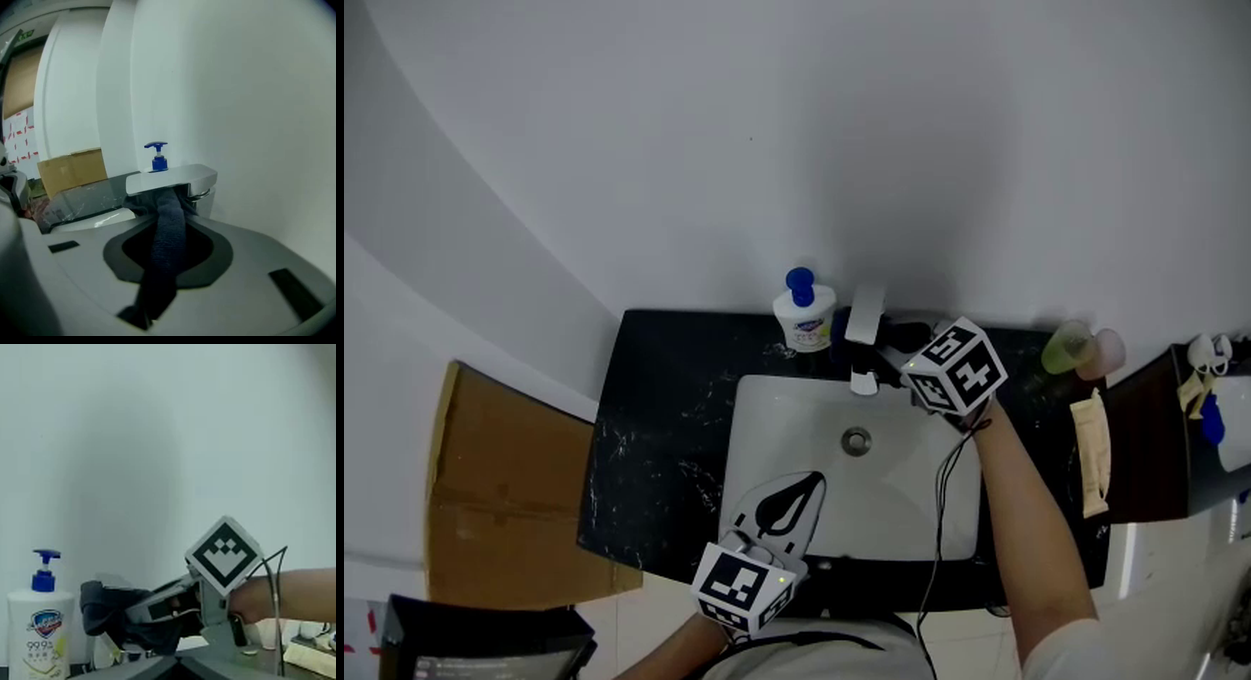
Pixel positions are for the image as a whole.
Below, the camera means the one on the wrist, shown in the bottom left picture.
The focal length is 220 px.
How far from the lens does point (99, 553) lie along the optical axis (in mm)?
379

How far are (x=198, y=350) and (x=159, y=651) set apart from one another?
689 mm

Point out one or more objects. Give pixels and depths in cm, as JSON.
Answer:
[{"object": "bunched cloth", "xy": [101, 605], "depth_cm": 25.8}]

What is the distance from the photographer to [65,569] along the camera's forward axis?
0.344m

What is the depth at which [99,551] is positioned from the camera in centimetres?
37.9

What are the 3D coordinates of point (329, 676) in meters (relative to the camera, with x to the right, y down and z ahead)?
(0.353, 0.344, 0.331)

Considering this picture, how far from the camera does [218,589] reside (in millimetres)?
220

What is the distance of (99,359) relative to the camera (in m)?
0.394

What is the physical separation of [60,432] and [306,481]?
0.896 m

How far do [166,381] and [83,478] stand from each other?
29.6cm

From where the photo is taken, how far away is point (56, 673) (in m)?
0.238

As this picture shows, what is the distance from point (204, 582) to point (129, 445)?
30.3 centimetres

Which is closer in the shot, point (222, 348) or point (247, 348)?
point (222, 348)

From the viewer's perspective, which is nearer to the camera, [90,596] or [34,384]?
[90,596]

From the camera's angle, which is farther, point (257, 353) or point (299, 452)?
point (299, 452)

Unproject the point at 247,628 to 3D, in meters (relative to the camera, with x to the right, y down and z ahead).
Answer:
(0.099, 0.142, 0.241)

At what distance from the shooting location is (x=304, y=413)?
888 millimetres

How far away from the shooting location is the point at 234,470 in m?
0.582
